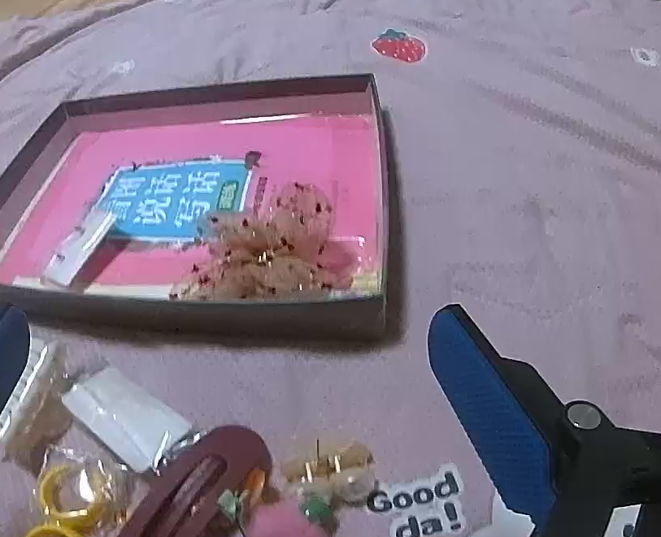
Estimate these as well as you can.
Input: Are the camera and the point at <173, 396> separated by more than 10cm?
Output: Yes
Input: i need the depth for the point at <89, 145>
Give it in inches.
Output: Roughly 16.6in
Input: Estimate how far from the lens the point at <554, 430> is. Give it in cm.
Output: Roughly 7.7cm
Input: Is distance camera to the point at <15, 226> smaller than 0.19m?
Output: No
